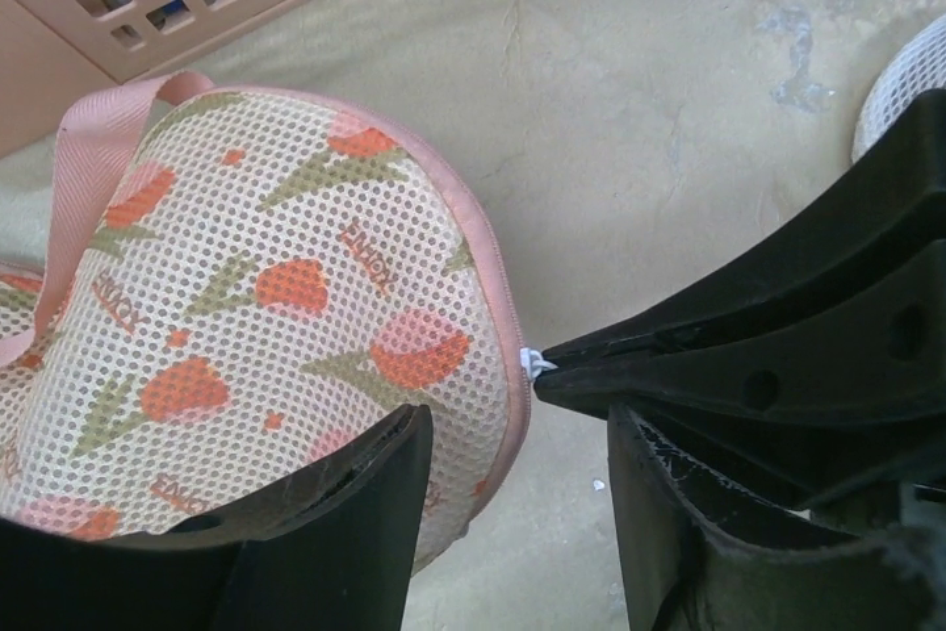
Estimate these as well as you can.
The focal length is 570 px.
Suppose a hand presses on the camera-view left side of the pink fabric strap at (x=103, y=124) and shoves it sideways; will the pink fabric strap at (x=103, y=124) go away from the gripper or toward the gripper? toward the gripper
If the image were mistakenly rotated 180 degrees, which side of centre would the bag at (x=266, y=299) land on, right or left? right
Which vertical rule-of-thirds line is the bag at (x=266, y=299) nearer to: left or right? left
